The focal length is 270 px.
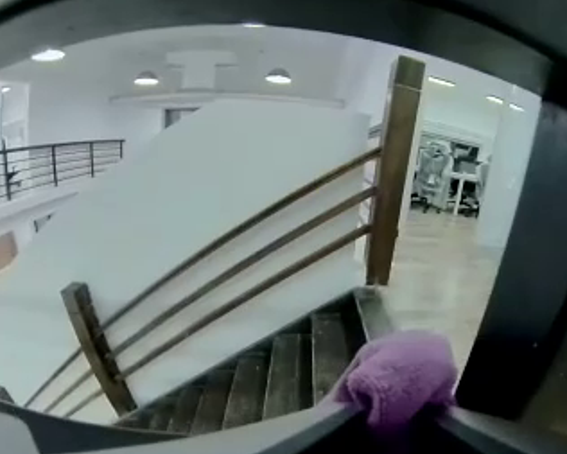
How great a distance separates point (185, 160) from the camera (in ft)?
5.08

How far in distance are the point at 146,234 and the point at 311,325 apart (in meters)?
1.11

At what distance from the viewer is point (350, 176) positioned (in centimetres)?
143.2

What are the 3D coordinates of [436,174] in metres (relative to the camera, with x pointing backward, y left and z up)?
(-3.883, -2.388, 0.935)

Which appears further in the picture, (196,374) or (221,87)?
(221,87)

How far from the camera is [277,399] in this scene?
42.94 inches

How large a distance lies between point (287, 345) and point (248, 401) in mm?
364

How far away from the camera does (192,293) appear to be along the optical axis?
1.70m

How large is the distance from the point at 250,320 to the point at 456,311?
1.22 meters

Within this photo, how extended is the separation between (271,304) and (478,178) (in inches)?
165.79

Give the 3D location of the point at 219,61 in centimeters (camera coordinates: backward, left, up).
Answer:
(-550.5, 146.0, 329.9)

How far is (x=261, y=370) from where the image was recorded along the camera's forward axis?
1465mm

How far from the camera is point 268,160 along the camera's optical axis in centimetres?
148.1

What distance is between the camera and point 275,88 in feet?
21.00

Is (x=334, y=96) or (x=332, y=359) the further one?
(x=334, y=96)

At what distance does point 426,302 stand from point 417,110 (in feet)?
3.37

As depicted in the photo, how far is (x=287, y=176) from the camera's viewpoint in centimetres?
147.9

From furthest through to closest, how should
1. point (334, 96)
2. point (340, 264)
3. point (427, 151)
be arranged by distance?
point (334, 96), point (427, 151), point (340, 264)

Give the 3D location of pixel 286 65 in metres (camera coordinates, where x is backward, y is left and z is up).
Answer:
(-5.954, 0.144, 3.584)

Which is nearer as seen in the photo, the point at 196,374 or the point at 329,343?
the point at 329,343

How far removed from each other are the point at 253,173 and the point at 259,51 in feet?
17.91

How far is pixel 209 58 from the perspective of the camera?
213.87 inches

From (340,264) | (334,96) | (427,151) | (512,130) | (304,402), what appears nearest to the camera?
(304,402)
